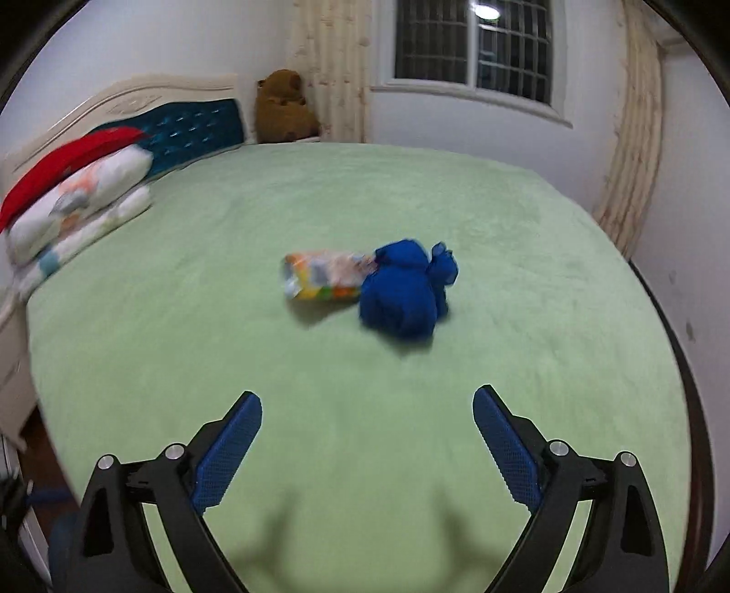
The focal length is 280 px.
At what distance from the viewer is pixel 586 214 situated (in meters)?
0.66

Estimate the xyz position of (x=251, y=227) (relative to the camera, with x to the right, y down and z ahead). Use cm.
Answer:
(-22.9, -17.3, 49.2)

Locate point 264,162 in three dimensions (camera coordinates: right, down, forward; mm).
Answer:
(-465, -689, 1050)

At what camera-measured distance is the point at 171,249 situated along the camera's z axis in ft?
1.47

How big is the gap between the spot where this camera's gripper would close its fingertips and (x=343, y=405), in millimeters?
94

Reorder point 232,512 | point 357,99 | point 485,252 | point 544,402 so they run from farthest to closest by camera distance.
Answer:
point 357,99 → point 485,252 → point 544,402 → point 232,512

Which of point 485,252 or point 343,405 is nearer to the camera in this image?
point 343,405

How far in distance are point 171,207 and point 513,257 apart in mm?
950

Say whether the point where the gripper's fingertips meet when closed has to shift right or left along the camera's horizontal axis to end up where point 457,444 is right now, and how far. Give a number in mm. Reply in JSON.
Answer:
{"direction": "right", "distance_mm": 64}

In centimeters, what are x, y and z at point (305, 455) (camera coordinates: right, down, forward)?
(-4.6, 10.0, 18.1)

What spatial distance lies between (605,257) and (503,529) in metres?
0.58

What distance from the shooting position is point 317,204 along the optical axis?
22.75 inches

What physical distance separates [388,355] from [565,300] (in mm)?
265

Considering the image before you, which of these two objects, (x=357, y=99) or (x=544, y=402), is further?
(x=357, y=99)

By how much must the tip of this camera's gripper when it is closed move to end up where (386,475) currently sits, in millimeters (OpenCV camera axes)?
(10, 72, 41)

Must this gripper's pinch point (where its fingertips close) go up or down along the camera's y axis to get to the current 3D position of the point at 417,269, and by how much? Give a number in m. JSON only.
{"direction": "up", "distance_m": 0.079}

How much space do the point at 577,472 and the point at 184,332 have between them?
0.36m

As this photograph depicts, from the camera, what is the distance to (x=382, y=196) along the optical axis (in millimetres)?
607

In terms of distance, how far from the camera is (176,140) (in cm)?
106.6

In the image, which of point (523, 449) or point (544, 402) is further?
point (544, 402)

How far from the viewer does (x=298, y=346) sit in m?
0.26

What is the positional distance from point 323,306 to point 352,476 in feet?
0.61

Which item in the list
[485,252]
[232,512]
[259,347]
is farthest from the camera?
[485,252]

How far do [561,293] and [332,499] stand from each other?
0.37 m

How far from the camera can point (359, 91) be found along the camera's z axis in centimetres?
155.5

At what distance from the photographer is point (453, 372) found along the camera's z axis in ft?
0.78

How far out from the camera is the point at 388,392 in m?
0.22
